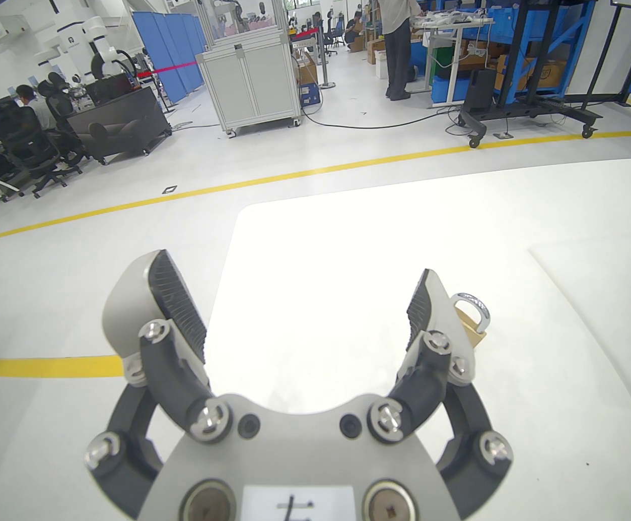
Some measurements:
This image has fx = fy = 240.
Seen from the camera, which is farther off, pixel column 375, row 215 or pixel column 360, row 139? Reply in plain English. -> The farther one is pixel column 360, row 139.
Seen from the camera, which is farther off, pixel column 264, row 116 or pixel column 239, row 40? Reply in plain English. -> The farther one is pixel column 264, row 116.
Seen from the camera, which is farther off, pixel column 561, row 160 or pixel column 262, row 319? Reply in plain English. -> The farther one is pixel column 561, row 160.
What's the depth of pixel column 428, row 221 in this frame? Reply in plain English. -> 1.2 ft.
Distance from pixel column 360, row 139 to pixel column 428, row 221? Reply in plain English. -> Looks like 7.2 ft.
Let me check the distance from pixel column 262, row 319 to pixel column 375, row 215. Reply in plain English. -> Around 0.8 ft.
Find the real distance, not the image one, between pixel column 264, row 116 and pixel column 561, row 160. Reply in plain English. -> 9.1 ft or so.
